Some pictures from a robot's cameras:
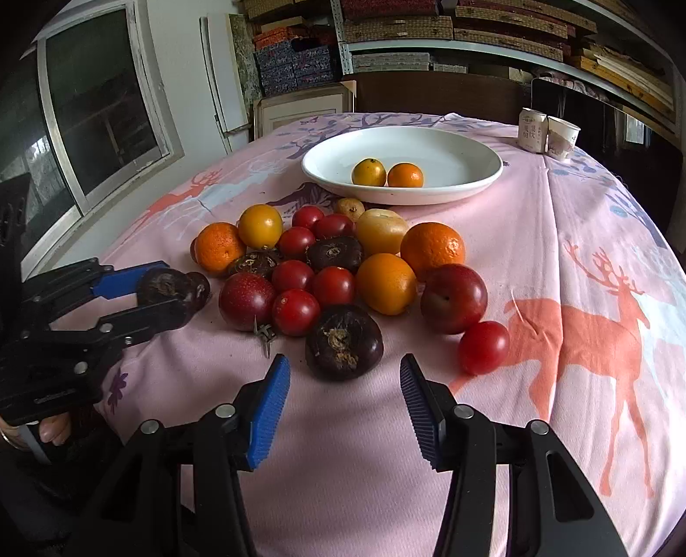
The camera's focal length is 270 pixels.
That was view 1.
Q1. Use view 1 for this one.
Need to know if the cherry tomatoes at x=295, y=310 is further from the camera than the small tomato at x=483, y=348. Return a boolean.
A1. True

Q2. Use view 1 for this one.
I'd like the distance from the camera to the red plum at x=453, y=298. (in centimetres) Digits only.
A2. 13

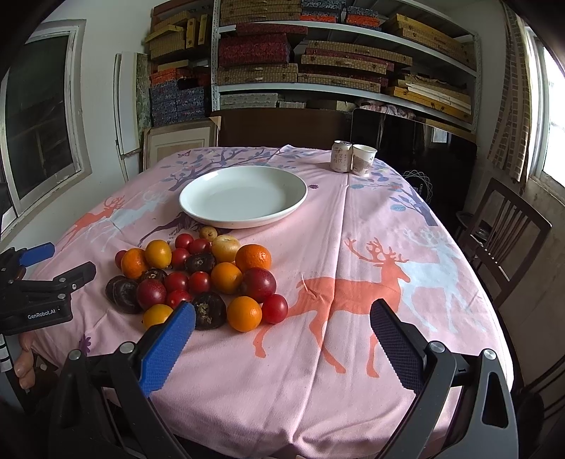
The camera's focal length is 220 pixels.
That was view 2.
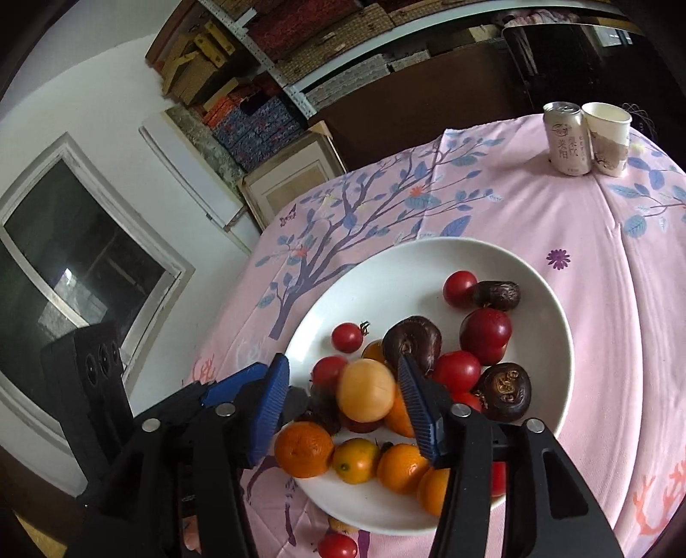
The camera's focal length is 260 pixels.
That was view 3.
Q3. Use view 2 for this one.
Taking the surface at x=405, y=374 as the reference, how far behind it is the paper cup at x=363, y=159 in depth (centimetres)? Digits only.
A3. 50

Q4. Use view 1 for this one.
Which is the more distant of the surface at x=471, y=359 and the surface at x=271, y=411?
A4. surface at x=471, y=359

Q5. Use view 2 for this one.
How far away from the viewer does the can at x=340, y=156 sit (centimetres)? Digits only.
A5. 59

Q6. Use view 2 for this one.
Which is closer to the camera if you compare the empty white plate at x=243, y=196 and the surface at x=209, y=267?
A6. surface at x=209, y=267

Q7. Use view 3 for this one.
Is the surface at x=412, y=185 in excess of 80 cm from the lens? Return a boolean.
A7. False

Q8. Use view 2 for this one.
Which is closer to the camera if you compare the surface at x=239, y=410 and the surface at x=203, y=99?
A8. surface at x=239, y=410

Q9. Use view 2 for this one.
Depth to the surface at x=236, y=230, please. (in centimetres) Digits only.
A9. 36

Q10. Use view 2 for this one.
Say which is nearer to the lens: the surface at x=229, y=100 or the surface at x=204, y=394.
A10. surface at x=204, y=394

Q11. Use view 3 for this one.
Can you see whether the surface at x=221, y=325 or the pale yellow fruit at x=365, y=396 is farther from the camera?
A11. surface at x=221, y=325

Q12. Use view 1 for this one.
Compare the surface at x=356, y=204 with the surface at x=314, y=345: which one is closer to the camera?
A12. surface at x=314, y=345

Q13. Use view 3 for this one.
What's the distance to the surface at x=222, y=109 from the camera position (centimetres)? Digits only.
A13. 112

